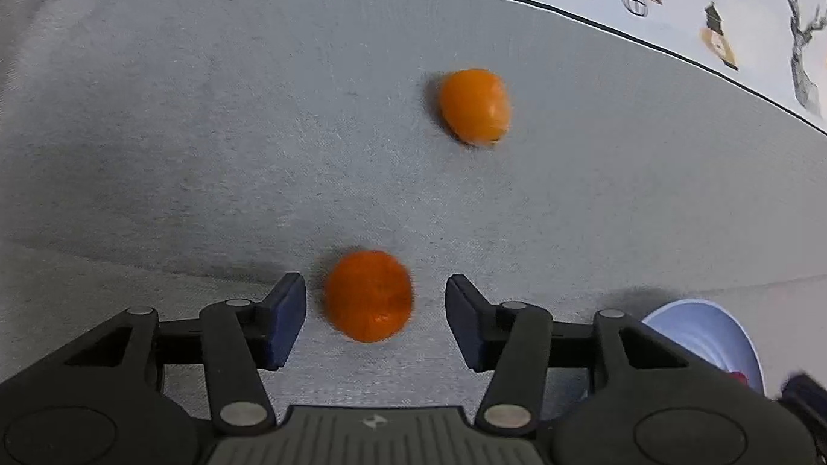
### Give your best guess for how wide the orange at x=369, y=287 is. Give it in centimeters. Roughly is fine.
approximately 3 cm

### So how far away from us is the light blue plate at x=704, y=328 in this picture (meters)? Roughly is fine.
approximately 0.21 m

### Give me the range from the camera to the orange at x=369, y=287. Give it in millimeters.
approximately 171 mm

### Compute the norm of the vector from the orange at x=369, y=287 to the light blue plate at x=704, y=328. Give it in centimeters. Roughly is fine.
approximately 22 cm

